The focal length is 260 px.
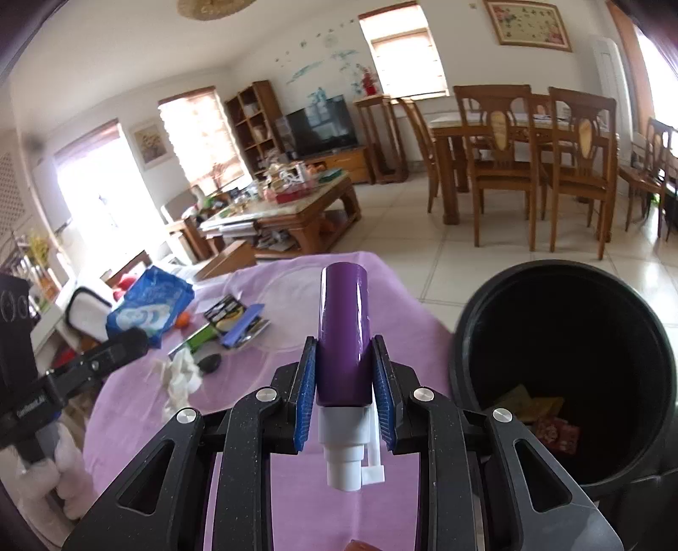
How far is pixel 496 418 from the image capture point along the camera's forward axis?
70 millimetres

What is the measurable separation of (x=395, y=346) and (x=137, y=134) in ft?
13.38

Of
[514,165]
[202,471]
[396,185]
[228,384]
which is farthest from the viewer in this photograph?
[396,185]

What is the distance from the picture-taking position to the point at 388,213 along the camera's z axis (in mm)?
2312

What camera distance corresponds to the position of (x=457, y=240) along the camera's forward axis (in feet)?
5.51

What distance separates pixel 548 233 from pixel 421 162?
2057mm

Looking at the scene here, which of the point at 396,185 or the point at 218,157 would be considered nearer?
the point at 396,185

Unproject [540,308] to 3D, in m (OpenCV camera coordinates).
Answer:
(0.266, 0.032, 0.274)

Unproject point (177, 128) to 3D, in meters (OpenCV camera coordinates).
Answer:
(-2.397, -2.299, 2.819)

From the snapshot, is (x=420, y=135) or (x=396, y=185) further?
(x=396, y=185)

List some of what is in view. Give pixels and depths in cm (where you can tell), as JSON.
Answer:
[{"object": "black bin", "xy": [563, 339]}, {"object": "purple pump bottle", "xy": [343, 339], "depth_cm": 12.3}]

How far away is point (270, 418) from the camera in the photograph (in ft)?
0.24

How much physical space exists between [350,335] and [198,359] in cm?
28.7

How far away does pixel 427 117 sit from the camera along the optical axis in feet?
8.82

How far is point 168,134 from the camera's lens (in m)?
2.73

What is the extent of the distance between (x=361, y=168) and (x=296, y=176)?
1.20 metres

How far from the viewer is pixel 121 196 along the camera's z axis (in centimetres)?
234.7

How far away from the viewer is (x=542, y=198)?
1480 millimetres
